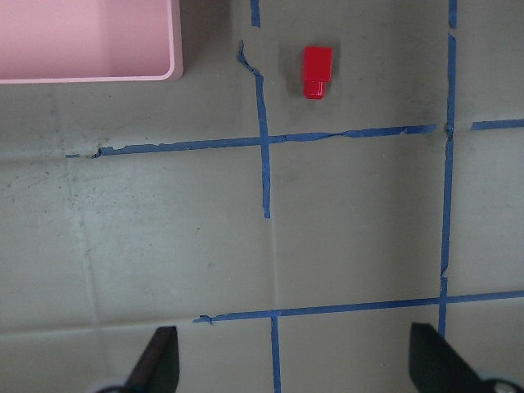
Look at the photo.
Prompt: Does reaching the red block mean moving the hand left or right?
Response: Right

Prompt: In the picture from the camera on the wrist, what's the up/down difference between the red block and the gripper's direction line, in centimetres?
Response: Up 17.7 cm

Prompt: Would a 15 cm advance of the TCP along its approach vector fall short of the red block?
Response: Yep

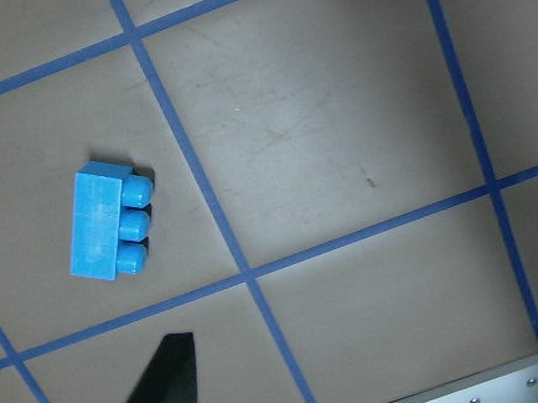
Prompt: Does reaching the blue block located at x=107, y=223 mean moving the hand left or right?
Response: Left

Prompt: Would a 57 cm advance of the TCP along its approach vector fall short of the blue block located at x=107, y=223?
Response: Nope

